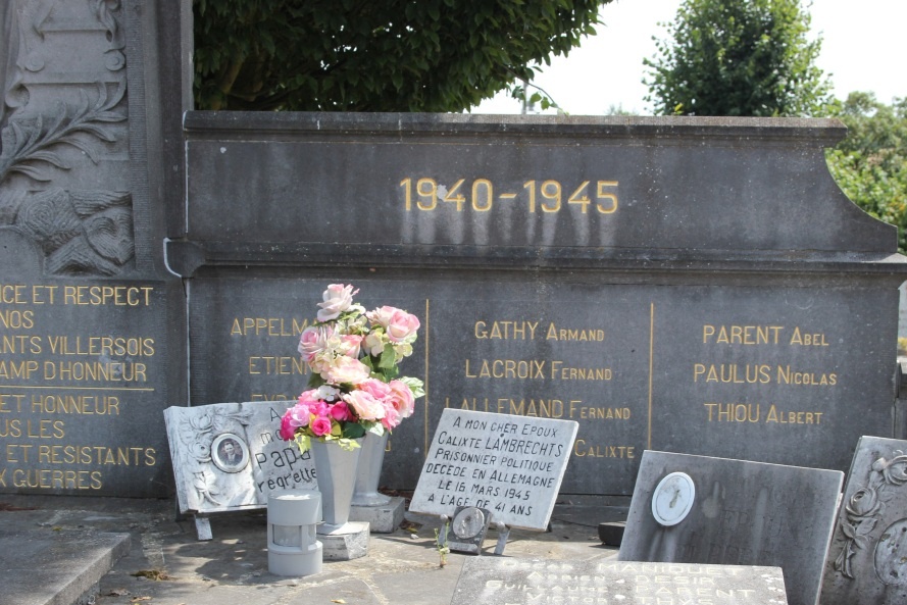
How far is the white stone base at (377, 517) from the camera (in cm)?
600.4
